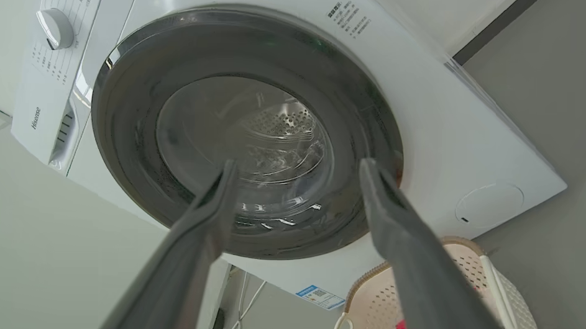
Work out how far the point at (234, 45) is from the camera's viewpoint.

roughly 36.7 cm

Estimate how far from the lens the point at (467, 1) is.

roughly 86.7 cm

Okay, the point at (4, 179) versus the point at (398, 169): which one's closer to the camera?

the point at (398, 169)

